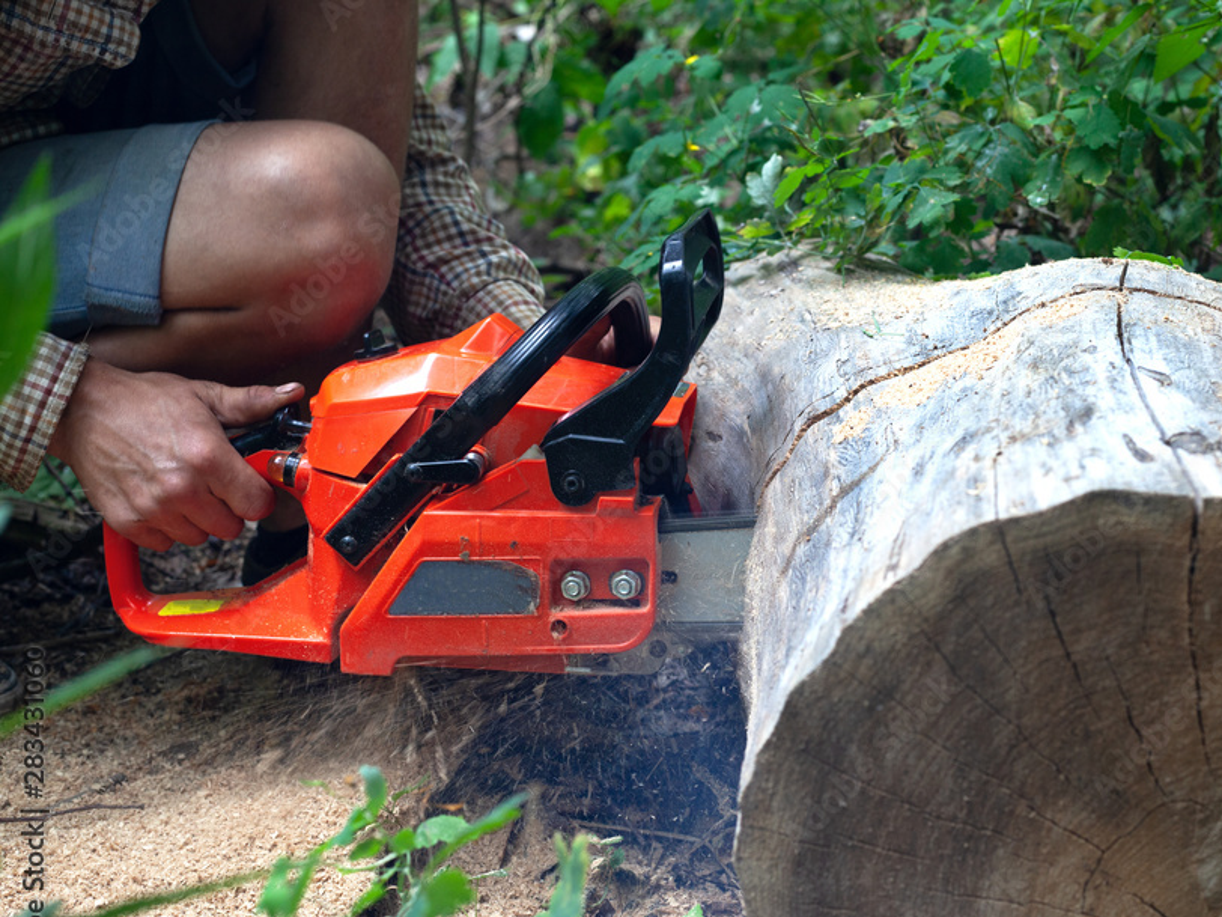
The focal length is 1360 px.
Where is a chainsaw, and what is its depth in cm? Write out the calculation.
Pixel: (492, 497)
Endpoints: (136, 633), (691, 420)
Span in pixels = √((691 - 136)² + (633 - 420)²) = 594 px
True span ≈ 40.0 cm
Distance from the camera = focal length × true span / span in pixels = 1360 × 40.0 / 594 = 91.6 cm
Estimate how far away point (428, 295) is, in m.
1.222
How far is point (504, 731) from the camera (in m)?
1.049
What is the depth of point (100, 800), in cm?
103.1
